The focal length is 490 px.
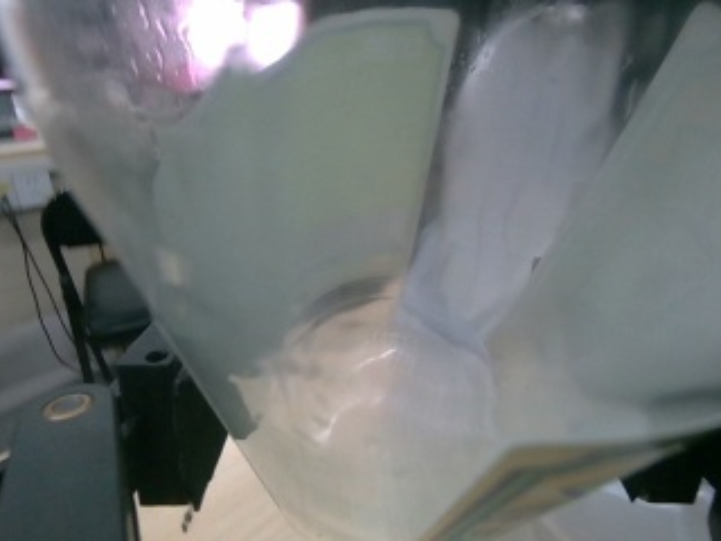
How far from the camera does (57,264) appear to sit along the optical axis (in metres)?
1.073

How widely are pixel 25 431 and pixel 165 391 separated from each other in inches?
0.66

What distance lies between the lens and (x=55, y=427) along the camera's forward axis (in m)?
0.060

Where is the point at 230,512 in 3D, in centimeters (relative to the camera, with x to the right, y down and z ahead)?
(-11.0, 20.5, 41.1)

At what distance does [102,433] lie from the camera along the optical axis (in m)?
0.059

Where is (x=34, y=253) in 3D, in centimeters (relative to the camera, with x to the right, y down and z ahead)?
(-91.3, -4.8, 134.6)

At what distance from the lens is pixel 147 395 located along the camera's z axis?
0.223 ft

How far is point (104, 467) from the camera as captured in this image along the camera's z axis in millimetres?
54

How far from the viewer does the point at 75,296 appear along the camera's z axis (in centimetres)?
113.7

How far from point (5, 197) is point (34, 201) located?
0.068m

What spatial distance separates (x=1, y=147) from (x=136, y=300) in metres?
0.564

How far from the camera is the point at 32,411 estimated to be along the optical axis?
0.062 meters

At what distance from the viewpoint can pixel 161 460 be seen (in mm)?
69

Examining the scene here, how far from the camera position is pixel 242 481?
43.9cm

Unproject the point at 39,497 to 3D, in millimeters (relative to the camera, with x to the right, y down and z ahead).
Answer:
(-33, 24, 50)
